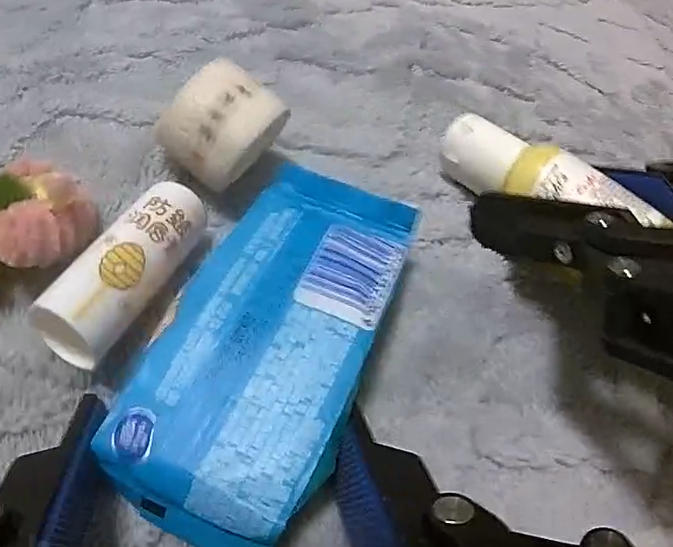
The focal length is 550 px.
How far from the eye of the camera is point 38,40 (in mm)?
197

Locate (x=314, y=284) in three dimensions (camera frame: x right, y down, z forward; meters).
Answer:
(-0.005, 0.002, 0.120)

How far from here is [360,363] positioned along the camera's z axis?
11.0 centimetres

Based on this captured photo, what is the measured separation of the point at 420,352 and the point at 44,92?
160mm

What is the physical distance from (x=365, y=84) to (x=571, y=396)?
0.139 meters

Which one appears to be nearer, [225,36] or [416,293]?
[416,293]

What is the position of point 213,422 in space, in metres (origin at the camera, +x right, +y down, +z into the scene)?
(-0.022, 0.028, 0.097)

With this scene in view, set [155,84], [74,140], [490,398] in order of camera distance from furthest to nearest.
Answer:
1. [155,84]
2. [74,140]
3. [490,398]

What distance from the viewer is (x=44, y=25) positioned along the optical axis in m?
0.205

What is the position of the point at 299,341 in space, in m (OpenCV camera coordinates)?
(-0.007, 0.014, 0.110)

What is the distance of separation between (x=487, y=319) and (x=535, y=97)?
13.7 centimetres

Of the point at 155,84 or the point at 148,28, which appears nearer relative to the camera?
the point at 155,84

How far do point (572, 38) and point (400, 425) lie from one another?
29.8 centimetres

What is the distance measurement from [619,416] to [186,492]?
0.115 meters

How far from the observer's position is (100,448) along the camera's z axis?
9.2 cm

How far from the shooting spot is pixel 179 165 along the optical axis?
16.3 cm

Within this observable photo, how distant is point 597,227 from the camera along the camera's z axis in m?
0.116

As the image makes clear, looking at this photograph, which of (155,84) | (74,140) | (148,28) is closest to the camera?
(74,140)

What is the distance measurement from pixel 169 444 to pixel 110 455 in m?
0.012

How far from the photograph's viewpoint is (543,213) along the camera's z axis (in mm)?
136

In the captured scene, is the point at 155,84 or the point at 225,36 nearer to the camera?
the point at 155,84

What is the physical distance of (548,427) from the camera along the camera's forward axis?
0.130 meters

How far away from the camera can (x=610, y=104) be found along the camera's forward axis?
0.258 metres
